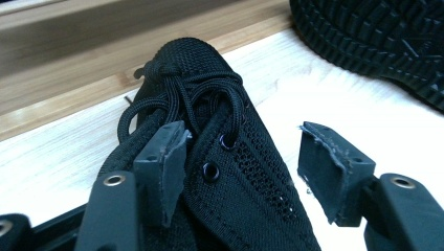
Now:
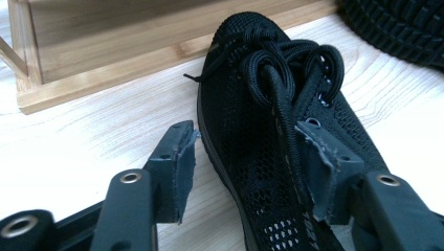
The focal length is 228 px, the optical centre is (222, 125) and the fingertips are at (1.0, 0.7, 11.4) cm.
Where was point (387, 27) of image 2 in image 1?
[336, 42]
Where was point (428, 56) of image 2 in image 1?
[377, 69]
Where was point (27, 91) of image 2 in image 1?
out of view
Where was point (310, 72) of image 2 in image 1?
[215, 111]
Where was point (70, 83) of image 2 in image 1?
[5, 121]
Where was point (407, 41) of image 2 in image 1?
[356, 54]
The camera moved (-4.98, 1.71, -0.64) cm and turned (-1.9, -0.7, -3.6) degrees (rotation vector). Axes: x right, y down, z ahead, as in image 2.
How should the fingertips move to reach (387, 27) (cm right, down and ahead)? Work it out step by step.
Same point in image 1: (336, 42)
Lens distortion: small
Corrected for the turn = (336, 42) rotated by (1.9, 0.7, 3.6) degrees = (346, 40)
Disparity in x = 346 − 387 = -41 px
Pixels from centre = 346 − 222 = 124 px
Depth = (focal length × move right − pixels from centre × move ahead) / disparity = (228 × (-4.98) − 124 × (-0.64)) / (-41) = (-1135.44 − (-79.36)) / (-41) = -1056.08 / (-41) = 25.8 cm
Right of the camera ≈ 18.9 cm
Down from the camera ≈ -11.3 cm
Offset = (right, down, depth) − fingertips = (18.9, -11.3, 25.8) − (1.0, 0.7, 11.4) = (17.9, -12.0, 14.4) cm
Between the fingers? no
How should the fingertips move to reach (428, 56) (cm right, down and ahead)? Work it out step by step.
Same point in image 1: (377, 69)
Lens distortion: small
Corrected for the turn = (377, 69) rotated by (1.9, 0.7, 3.6) degrees = (386, 71)
Disparity in x = 386 − 428 = -42 px
Pixels from centre = 386 − 222 = 164 px
Depth = (focal length × move right − pixels from centre × move ahead) / disparity = (228 × (-4.98) − 164 × (-0.64)) / (-42) = (-1135.44 − (-104.96)) / (-42) = -1030.48 / (-42) = 24.5 cm
Right of the camera ≈ 22.4 cm
Down from the camera ≈ -7.5 cm
Offset = (right, down, depth) − fingertips = (22.4, -7.5, 24.5) − (1.0, 0.7, 11.4) = (21.4, -8.2, 13.1) cm
Between the fingers? no
